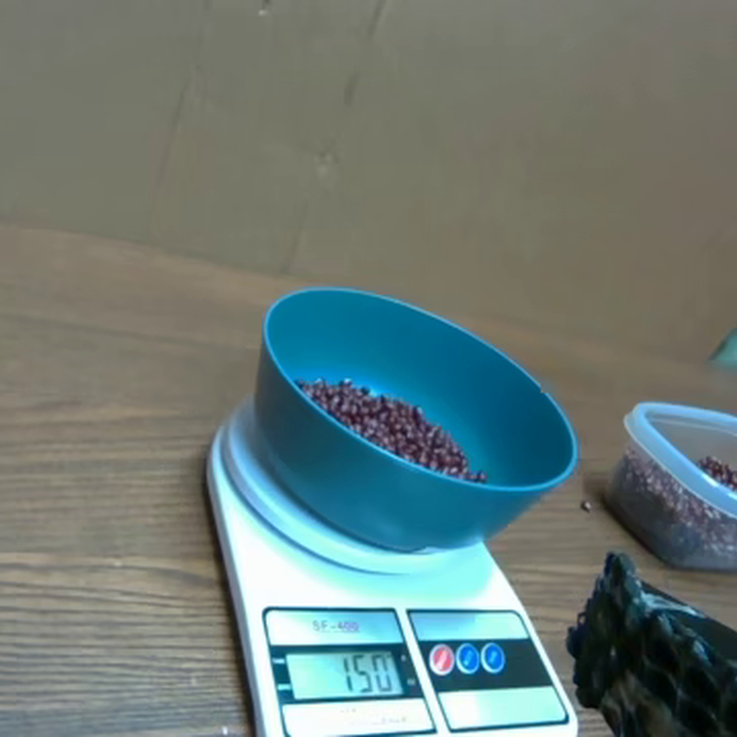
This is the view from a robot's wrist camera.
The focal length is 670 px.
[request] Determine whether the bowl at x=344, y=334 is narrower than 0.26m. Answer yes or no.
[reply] Yes
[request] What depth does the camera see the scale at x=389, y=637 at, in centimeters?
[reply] 29.7
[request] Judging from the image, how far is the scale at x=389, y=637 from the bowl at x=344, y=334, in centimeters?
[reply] 17.9
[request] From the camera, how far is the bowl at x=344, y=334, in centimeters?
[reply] 40.7
